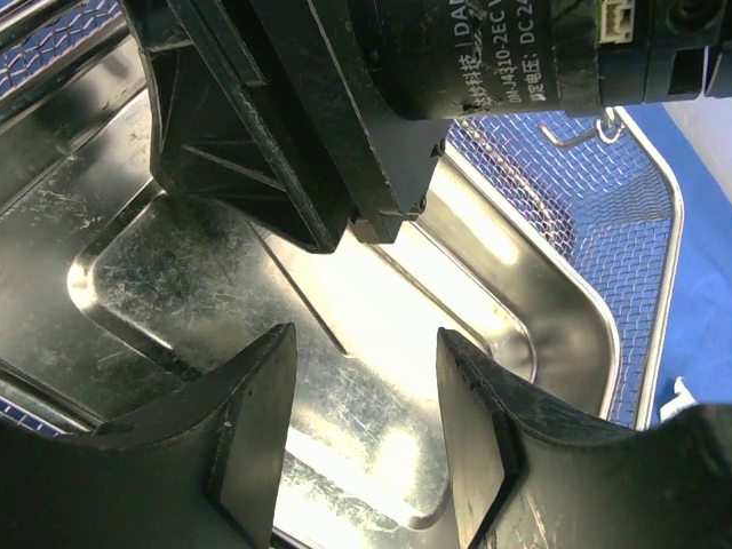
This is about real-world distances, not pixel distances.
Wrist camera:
**distance from the spot at 332,111 to the spot at 1,69?**
8.2 cm

**depth of the spot at 1,69 relative to the spot at 403,54, how much more**
2.8 cm

**Depth comparison between the spot at 65,374 and the spot at 255,33: which is farther?**
the spot at 65,374

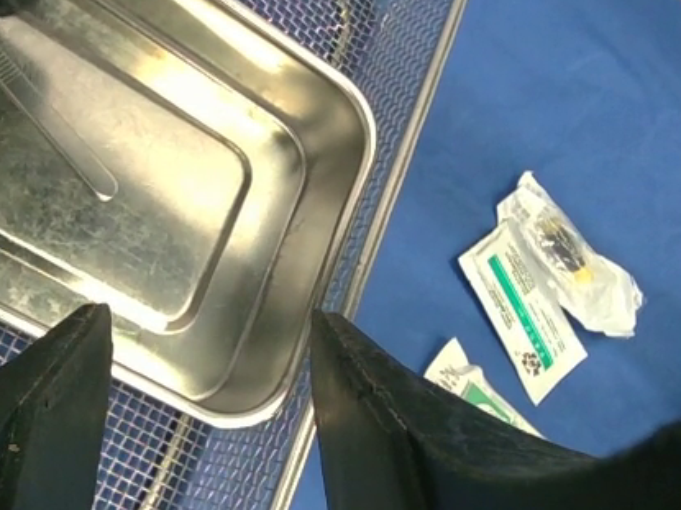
**distance from the spot at 173,132 to the spot at 307,164?**
6.9 cm

**Depth comparison between the spot at 479,259 and the spot at 307,164: which is farther?**
the spot at 479,259

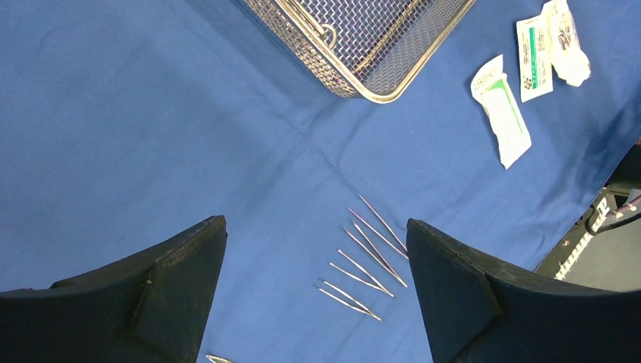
**distance from the spot at 615,118 to the spot at 391,262?**
41.5 cm

**Depth comparison between the spot at 329,48 and the spot at 611,32: which is farther?**
the spot at 611,32

